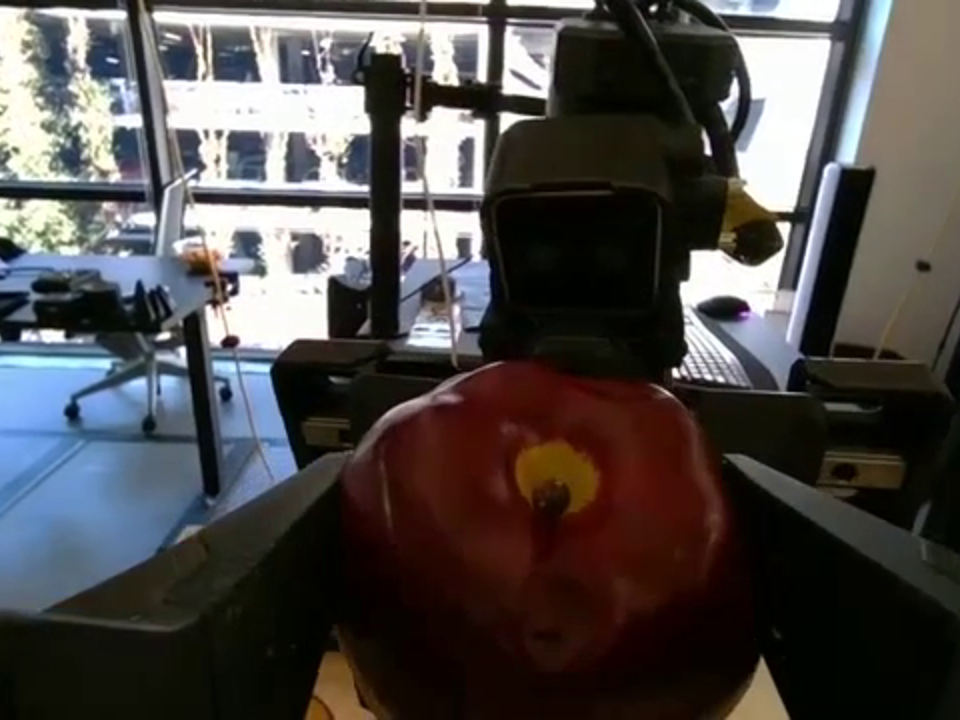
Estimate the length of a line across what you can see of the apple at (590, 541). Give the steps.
Physical span: about 5.3 cm
Edges: (345, 541), (737, 541)
Span in the image = 737 - 345 = 392 px
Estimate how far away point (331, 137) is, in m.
3.131
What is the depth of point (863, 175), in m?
2.175
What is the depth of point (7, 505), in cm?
225.8
